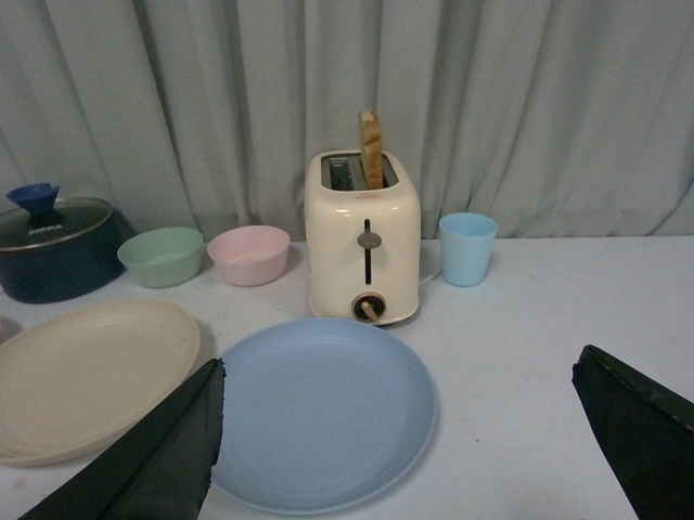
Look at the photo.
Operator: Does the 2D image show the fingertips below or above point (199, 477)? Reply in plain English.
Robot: The fingertips appear above point (199, 477) in the 2D image.
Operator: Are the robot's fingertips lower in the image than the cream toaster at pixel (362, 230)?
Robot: Yes.
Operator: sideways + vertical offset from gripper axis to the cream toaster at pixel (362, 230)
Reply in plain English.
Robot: To center the cream toaster at pixel (362, 230) on the tool axis, the gripper moves 0.6 centimeters to the right and 12.3 centimeters down.
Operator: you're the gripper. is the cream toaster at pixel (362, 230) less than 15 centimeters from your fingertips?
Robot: No.
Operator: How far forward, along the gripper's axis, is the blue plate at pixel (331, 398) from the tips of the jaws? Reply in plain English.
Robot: 22.8 centimeters more.
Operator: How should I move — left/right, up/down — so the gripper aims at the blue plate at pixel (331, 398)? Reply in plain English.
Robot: I'd say 2.5 centimeters to the left and 25.8 centimeters down.
